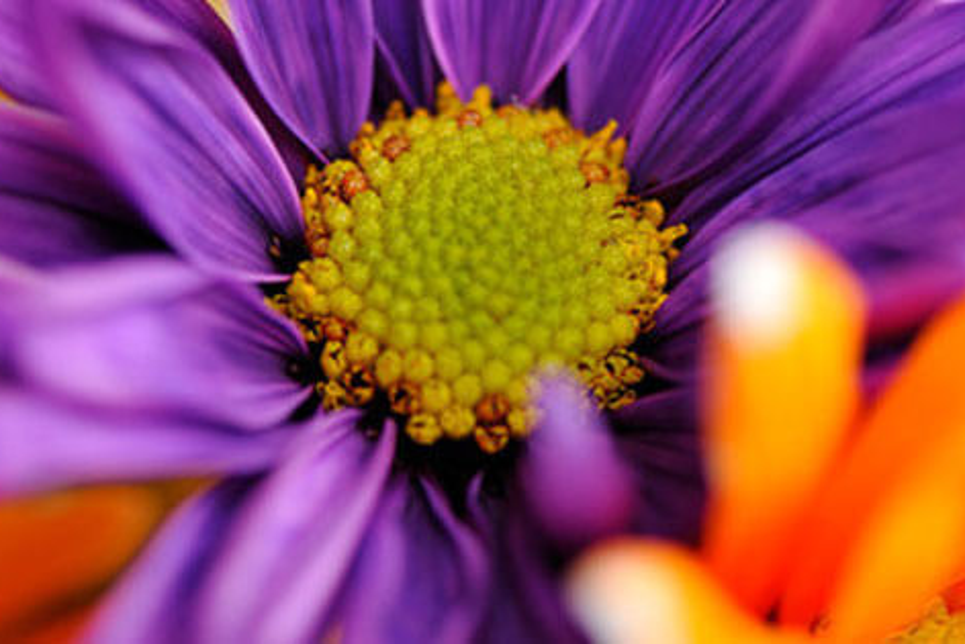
depth of the curled petal at 573,469:
0.067 meters.
camera depth of the orange petal at 773,397:
0.064 meters.
